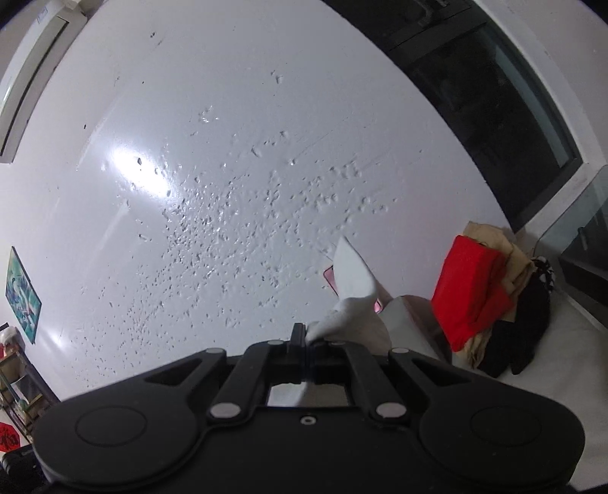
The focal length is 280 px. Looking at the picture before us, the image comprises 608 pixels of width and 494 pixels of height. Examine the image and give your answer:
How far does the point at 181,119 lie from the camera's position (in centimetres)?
60.2

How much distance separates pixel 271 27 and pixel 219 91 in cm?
21.6

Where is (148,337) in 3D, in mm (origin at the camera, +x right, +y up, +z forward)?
(-533, -234, 791)

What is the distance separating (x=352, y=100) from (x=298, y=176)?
216 mm

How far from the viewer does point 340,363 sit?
0.303 ft

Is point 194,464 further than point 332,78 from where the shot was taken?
No

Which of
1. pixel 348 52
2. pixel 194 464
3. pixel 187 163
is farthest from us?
pixel 187 163

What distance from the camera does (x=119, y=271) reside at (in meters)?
0.739

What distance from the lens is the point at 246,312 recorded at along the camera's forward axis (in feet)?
2.367

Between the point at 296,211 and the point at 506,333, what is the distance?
0.497 metres

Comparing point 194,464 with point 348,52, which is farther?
point 348,52

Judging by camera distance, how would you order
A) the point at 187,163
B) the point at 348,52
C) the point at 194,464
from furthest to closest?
the point at 187,163 → the point at 348,52 → the point at 194,464

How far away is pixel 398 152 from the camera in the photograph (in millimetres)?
578

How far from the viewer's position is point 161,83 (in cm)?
57.6

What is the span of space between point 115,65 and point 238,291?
32.84 inches

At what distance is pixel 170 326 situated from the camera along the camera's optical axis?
0.767 meters

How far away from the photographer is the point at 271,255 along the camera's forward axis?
2.209ft

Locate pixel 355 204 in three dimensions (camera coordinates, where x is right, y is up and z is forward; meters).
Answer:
(0.097, 0.135, 0.621)

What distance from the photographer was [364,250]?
645 mm

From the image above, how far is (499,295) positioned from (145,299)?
2.923ft

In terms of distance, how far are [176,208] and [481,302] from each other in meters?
0.716

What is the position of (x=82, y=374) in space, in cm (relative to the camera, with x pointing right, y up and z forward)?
(-105.8, -50.6, 91.5)

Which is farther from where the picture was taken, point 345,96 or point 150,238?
point 150,238
